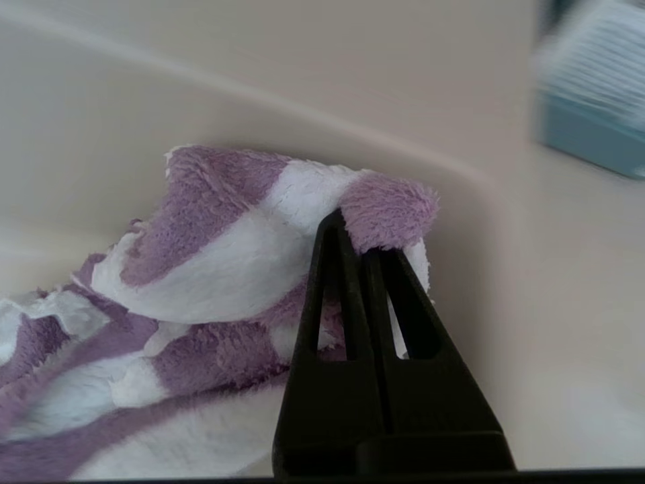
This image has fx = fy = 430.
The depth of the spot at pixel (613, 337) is 0.20 m.
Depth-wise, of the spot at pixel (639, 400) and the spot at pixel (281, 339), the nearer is the spot at pixel (281, 339).
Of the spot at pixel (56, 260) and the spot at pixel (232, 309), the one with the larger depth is the spot at pixel (56, 260).
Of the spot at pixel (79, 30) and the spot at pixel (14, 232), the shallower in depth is the spot at pixel (79, 30).
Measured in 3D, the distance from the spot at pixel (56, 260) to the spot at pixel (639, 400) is 0.28 m.
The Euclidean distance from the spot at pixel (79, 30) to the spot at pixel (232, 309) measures 0.10 m.
